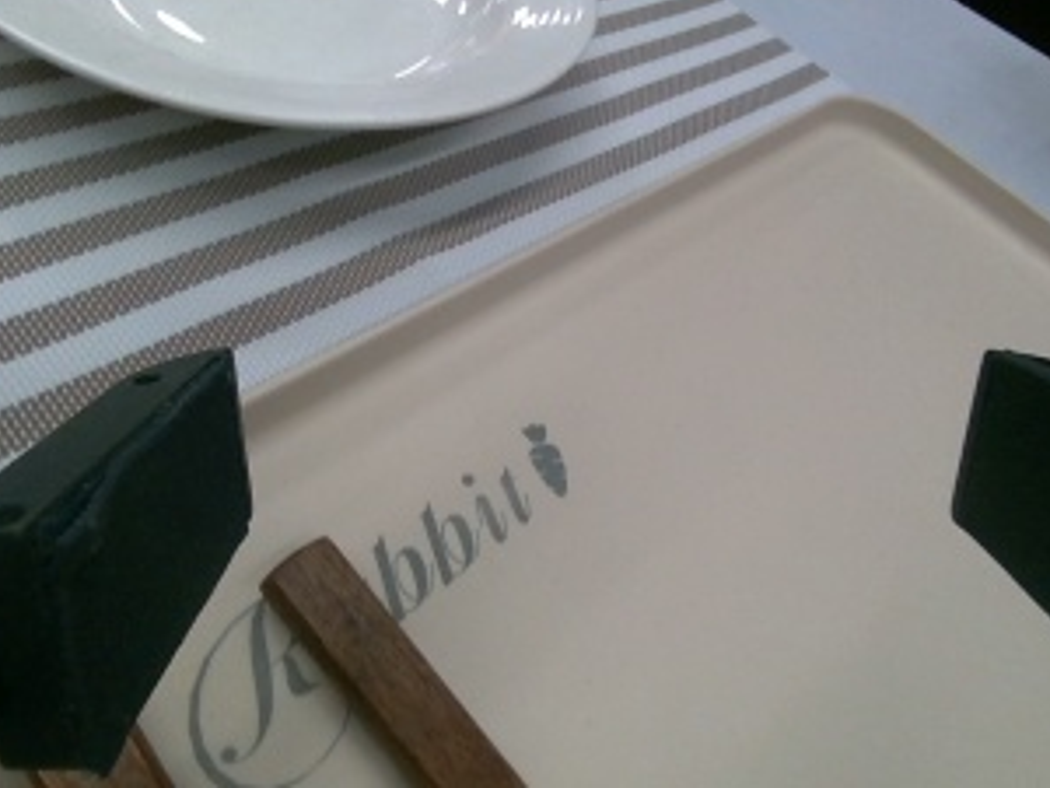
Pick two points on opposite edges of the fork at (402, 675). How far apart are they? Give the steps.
True size ≈ 1.3 cm
Opposite edges: (364, 706), (423, 658)
Size in pixels = √((423 - 364)² + (706 - 658)²) = 76 px
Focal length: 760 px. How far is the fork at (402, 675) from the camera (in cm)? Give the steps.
Distance = focal length × true size / size in pixels = 760 × 1.3 / 76 = 13.0 cm
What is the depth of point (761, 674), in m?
0.172
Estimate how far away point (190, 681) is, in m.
0.139
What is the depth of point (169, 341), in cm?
18.4
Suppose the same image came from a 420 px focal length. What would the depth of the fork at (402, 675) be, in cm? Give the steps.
Distance = focal length × true size / size in pixels = 420 × 1.3 / 76 = 7.2 cm
